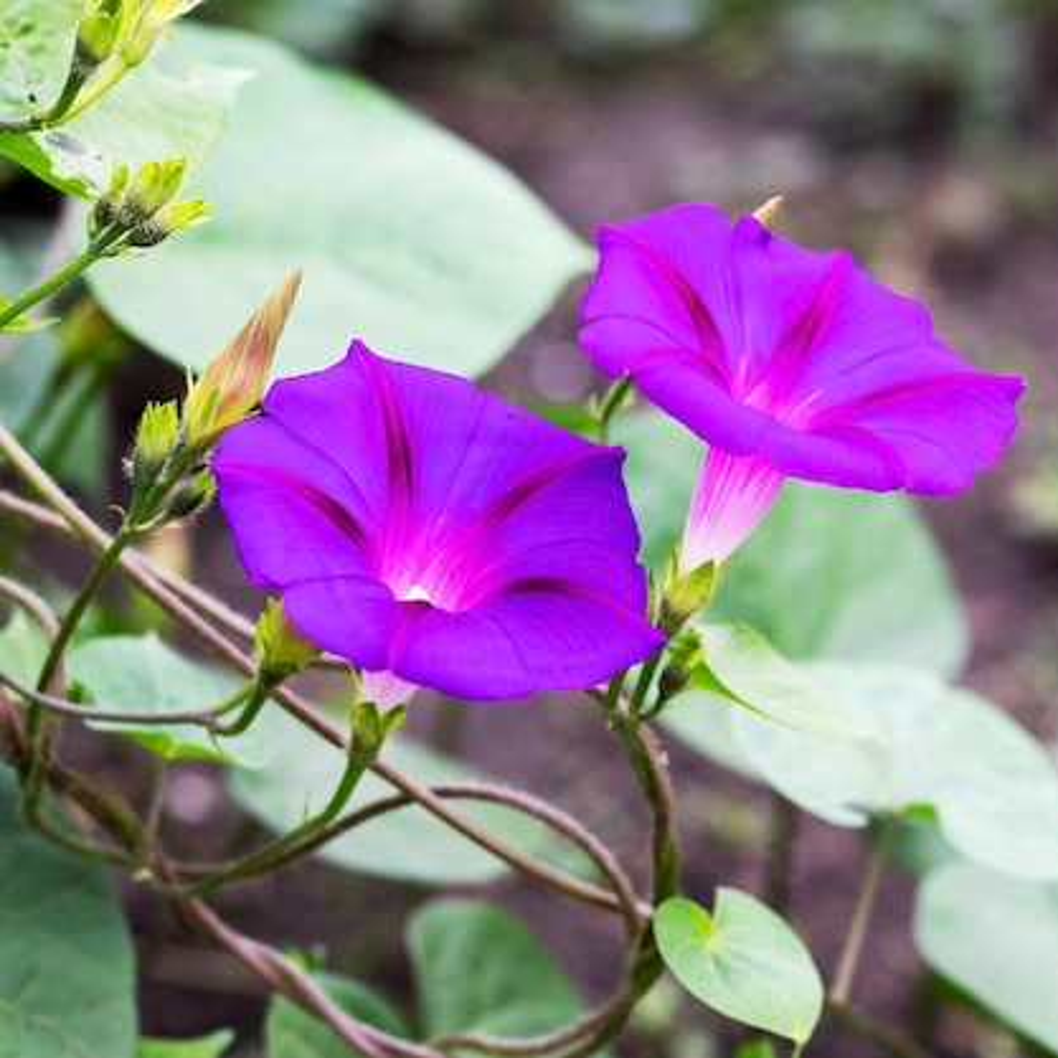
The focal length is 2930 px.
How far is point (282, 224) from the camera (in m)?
0.462
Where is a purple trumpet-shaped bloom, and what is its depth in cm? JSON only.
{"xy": [437, 531], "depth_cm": 33.1}
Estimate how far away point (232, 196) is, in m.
0.462
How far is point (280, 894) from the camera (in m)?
0.597
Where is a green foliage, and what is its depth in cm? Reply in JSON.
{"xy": [343, 229], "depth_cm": 46.2}
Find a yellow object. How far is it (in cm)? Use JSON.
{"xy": [237, 371], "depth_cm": 32.4}
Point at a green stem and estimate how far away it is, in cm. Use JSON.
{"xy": [285, 841], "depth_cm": 35.3}
